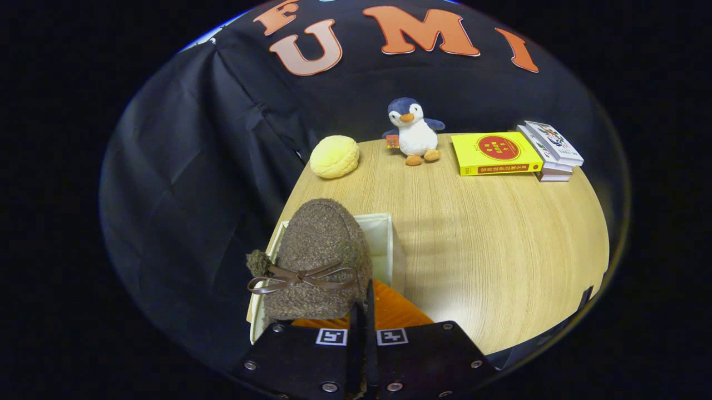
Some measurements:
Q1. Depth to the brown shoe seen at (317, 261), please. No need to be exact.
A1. Around 13 centimeters.

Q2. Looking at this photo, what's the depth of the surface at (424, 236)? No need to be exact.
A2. Depth: 38 centimeters.

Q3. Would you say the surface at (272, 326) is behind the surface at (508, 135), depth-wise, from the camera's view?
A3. no

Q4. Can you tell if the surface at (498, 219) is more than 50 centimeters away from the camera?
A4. no

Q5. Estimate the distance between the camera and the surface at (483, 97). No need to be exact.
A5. That's 43 centimeters.

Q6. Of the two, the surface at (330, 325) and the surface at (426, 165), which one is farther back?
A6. The surface at (426, 165), it's more distant.

